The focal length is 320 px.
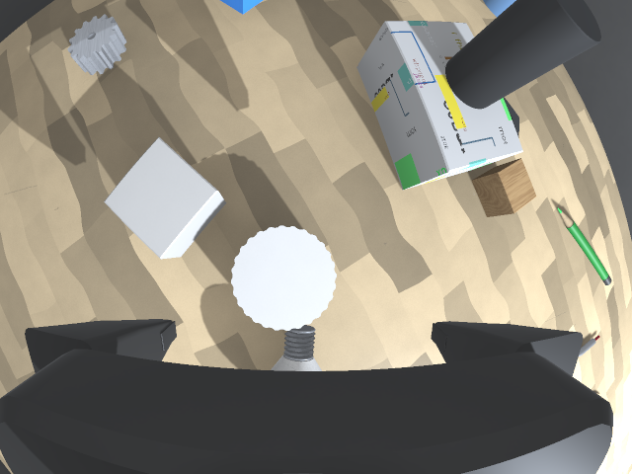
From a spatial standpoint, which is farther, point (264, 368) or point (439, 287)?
point (439, 287)

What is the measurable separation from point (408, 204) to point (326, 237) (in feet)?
0.197

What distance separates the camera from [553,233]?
0.760 feet

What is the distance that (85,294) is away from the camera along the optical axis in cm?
16.1

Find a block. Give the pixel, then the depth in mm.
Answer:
(505, 189), 185 mm

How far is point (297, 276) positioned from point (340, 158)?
0.270 feet

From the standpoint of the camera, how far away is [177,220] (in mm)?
136

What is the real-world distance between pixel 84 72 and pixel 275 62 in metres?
0.142

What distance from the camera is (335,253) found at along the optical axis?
7.57 inches

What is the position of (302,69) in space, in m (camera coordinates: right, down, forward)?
(-0.009, -0.113, 0.193)

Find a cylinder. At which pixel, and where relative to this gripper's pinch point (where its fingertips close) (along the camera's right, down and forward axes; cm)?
[520,48], offset (9.2, -11.9, -2.4)

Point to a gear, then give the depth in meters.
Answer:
[98,44], 0.145 meters

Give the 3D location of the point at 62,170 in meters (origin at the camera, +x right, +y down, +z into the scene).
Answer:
(-0.169, -0.044, 0.160)

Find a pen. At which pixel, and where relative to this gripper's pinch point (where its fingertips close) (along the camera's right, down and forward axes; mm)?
[586, 248], offset (272, -28, 110)

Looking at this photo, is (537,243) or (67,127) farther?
(537,243)

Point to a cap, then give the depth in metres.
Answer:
[283, 277], 0.158 metres

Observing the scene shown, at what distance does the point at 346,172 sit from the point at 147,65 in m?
0.156

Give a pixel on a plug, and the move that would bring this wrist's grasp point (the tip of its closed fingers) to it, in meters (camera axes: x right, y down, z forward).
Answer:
[588, 346], offset (0.295, 0.077, 0.113)

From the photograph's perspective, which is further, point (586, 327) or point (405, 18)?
point (586, 327)

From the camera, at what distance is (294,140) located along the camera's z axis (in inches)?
7.48

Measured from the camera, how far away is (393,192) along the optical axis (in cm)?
20.1

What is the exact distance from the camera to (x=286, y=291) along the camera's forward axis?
15.8 cm

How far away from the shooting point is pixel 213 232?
17.9 centimetres
